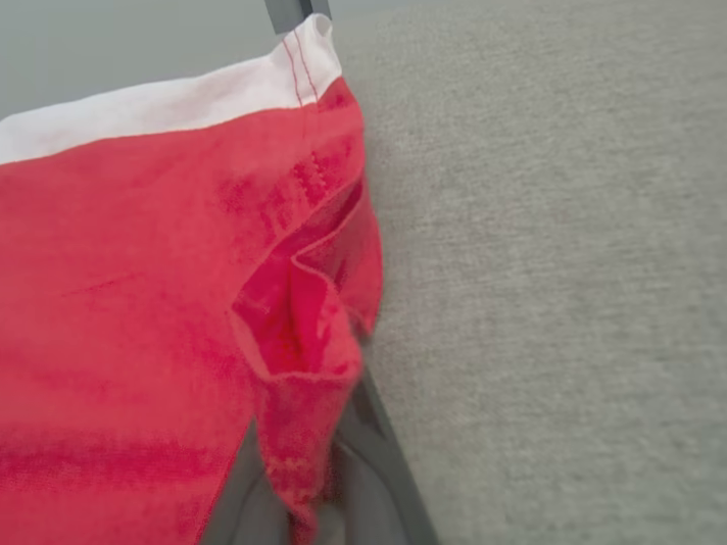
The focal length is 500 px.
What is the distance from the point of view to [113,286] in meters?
0.119

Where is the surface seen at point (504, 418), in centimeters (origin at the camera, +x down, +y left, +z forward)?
(2.5, -2.3, 8.5)

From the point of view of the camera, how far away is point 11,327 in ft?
0.369

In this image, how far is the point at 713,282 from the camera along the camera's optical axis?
97mm

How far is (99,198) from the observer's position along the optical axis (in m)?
0.144

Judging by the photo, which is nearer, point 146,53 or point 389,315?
point 389,315

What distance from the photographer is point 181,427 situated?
8.8 centimetres

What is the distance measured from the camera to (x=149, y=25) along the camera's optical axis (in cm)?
58.1

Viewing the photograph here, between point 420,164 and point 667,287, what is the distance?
0.217 ft

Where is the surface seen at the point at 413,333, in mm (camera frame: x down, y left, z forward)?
(12, -9, 101)

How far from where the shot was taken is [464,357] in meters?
0.095

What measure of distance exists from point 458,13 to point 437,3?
0.023 m

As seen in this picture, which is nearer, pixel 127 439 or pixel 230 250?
pixel 127 439

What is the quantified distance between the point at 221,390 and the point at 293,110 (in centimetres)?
9.2

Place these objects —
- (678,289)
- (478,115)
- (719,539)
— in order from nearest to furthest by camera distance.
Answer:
1. (719,539)
2. (678,289)
3. (478,115)

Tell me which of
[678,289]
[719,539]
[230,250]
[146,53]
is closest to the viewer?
[719,539]

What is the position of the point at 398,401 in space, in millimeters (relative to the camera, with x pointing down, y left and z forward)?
(23, -6, 91)

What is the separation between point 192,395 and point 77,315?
0.043 meters

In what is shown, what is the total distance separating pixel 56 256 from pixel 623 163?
14.4cm

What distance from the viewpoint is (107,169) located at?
0.153 metres

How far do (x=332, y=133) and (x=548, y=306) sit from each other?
7.3 centimetres

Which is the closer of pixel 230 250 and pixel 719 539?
pixel 719 539

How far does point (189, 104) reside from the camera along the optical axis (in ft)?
0.557
